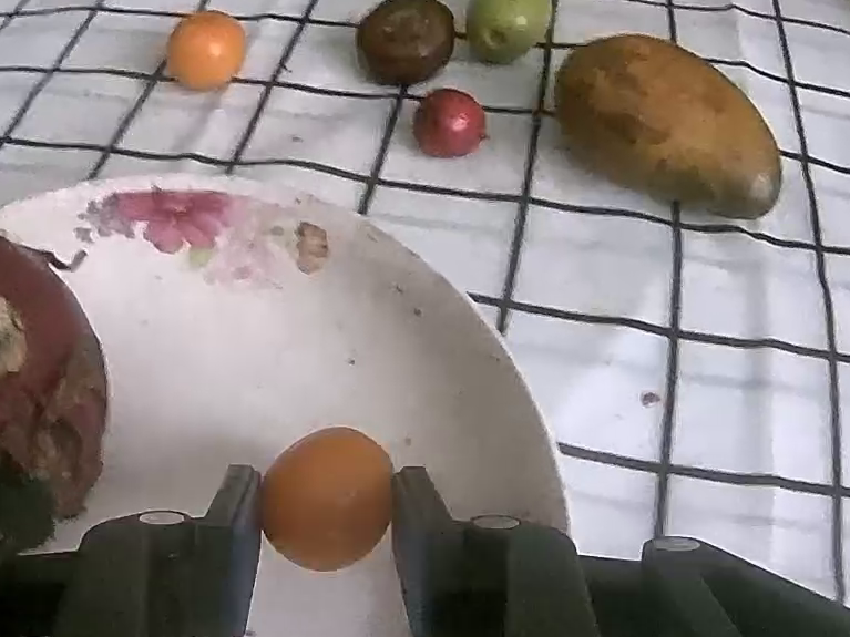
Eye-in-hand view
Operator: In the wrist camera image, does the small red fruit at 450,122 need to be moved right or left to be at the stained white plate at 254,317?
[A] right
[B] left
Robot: B
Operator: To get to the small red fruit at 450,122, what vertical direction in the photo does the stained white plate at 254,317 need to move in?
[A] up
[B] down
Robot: A
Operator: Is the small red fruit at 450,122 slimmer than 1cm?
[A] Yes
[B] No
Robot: B
